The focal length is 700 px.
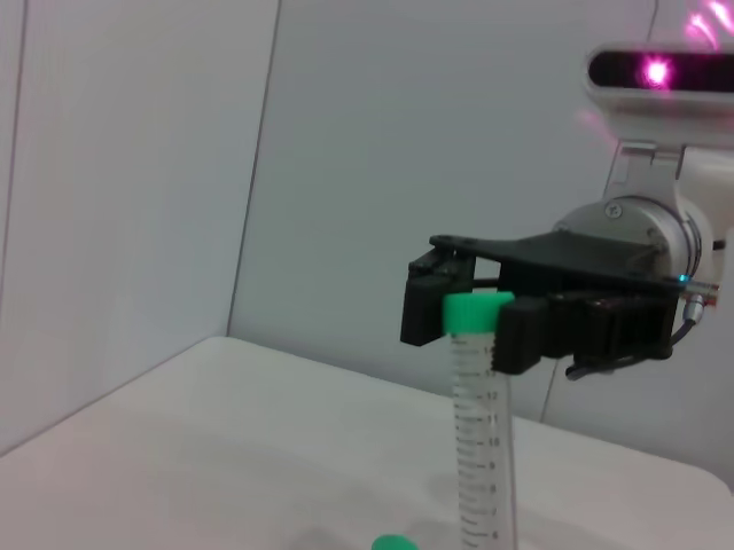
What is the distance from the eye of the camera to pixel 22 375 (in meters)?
0.506

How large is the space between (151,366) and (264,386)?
0.368 ft

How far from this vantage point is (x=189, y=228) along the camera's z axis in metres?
0.702

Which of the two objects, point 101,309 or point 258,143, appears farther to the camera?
point 258,143

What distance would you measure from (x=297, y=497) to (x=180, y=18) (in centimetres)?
40.2

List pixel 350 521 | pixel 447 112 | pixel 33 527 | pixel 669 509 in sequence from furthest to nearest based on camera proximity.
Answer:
pixel 447 112 > pixel 669 509 > pixel 350 521 > pixel 33 527

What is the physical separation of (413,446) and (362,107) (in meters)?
0.379

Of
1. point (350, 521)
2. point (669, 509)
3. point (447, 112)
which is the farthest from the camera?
point (447, 112)

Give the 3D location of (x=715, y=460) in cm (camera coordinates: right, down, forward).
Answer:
(38.6, 19.7, 76.6)

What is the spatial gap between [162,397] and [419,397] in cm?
27.6

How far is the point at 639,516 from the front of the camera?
0.605 m

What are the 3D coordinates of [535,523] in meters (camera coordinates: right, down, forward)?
(0.139, 0.194, 0.559)

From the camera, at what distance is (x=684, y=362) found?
75.7 centimetres

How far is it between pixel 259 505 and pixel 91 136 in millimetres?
294

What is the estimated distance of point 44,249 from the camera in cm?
49.4

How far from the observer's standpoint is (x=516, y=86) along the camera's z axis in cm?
74.5

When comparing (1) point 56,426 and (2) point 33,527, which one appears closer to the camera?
(2) point 33,527

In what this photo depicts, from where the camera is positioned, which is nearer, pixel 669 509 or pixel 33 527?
pixel 33 527

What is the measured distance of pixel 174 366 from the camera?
0.716 m

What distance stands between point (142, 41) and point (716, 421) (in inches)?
26.79

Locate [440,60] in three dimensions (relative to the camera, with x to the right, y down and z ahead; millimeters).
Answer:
(88, -237, 759)

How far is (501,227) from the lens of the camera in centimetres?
77.3

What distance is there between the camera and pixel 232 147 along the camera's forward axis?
753 mm
